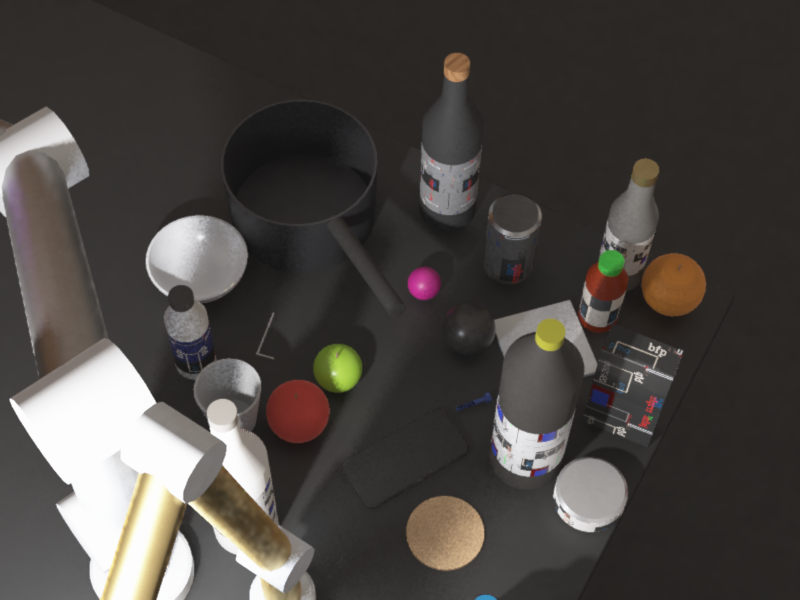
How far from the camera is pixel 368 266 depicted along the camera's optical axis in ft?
5.697

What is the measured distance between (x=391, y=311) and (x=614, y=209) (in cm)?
30.8

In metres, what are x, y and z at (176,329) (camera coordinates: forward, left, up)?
(1.704, 0.265, -0.035)

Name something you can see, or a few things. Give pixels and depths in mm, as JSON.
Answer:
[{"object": "ball", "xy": [424, 283], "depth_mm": 1833}, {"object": "bottle", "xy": [535, 406], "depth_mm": 1542}]

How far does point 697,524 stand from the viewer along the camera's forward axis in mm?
2706

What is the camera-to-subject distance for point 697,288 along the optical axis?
5.930 ft

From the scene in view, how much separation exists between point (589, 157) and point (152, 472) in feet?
7.112

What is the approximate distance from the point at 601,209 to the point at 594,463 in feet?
4.682

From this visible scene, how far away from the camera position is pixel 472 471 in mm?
1744

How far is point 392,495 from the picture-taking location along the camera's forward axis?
1.719m

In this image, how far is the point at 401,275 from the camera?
1.886 m

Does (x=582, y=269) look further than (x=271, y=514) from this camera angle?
Yes

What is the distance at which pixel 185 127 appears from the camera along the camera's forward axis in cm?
200.6

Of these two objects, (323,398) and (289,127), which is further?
(289,127)

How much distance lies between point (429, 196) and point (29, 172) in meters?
0.571

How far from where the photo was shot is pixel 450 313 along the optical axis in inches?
70.63

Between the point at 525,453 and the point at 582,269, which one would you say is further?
the point at 582,269

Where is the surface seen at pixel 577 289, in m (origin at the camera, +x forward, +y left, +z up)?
(1.877, -0.232, 0.014)
